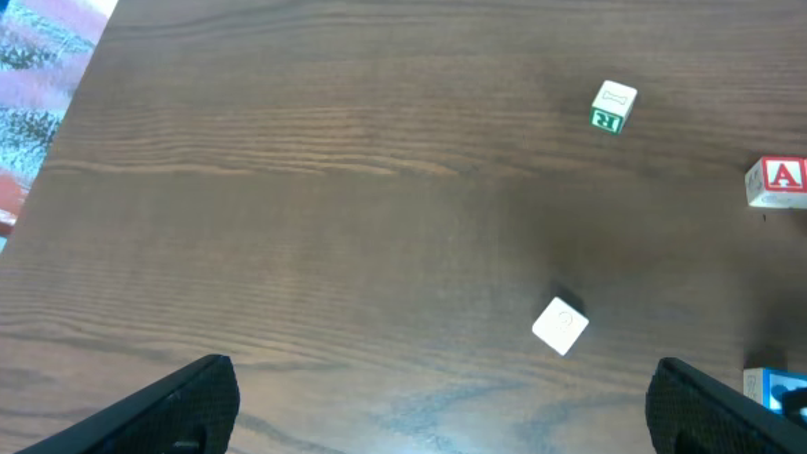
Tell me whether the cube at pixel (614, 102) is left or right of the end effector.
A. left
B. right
B. right
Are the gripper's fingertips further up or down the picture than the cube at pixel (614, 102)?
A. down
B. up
A. down
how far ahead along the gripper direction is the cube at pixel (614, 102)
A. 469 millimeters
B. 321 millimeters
B. 321 millimeters
